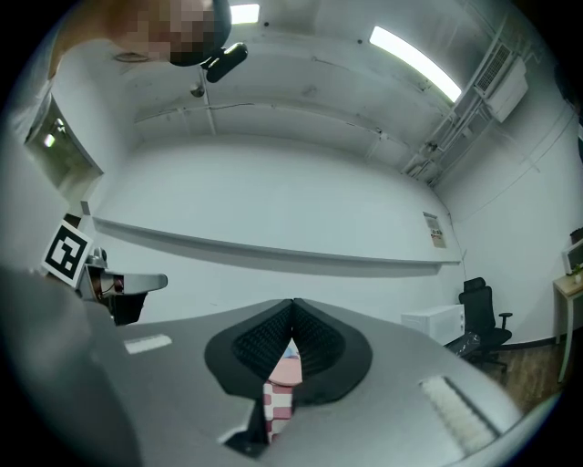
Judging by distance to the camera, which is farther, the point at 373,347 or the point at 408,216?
the point at 408,216

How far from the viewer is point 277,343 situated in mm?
82

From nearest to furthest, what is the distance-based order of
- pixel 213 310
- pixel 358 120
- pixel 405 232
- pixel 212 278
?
pixel 213 310, pixel 212 278, pixel 405 232, pixel 358 120

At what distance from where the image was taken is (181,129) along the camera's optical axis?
1.513 meters

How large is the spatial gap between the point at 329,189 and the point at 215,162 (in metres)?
1.339

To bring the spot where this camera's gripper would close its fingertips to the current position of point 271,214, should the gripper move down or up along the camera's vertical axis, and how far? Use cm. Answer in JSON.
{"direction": "up", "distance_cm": 18.8}

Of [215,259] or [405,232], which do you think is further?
[405,232]

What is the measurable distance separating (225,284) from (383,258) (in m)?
1.413

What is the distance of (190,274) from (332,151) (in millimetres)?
2222

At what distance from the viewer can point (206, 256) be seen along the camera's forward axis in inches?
42.57

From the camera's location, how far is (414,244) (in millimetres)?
1260

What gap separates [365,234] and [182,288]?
5.592 feet

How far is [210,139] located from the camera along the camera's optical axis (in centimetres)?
160.2

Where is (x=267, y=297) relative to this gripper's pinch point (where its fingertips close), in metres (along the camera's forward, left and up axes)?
(0.907, 0.194, -0.480)

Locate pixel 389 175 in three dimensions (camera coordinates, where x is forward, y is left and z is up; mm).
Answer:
(1776, -1485, 844)

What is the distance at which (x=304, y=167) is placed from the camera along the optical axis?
1.522 m

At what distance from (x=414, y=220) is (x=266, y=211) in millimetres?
1838

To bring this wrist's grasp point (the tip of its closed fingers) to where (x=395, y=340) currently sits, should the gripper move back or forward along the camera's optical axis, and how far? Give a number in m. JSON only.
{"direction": "back", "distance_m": 0.063}

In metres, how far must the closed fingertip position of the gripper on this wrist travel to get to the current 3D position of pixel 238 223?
1.088

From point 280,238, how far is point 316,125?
160.6 cm

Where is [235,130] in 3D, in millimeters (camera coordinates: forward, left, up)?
(1662, 837, 1453)

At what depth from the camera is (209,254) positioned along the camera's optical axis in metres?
1.097

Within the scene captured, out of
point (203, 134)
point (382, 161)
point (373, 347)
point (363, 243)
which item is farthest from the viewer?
point (382, 161)

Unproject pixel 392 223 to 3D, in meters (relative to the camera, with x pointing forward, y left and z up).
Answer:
(1.342, -1.112, 0.083)

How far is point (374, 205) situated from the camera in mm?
1413

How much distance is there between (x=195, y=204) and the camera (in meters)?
1.112

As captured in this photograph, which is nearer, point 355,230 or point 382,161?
point 355,230
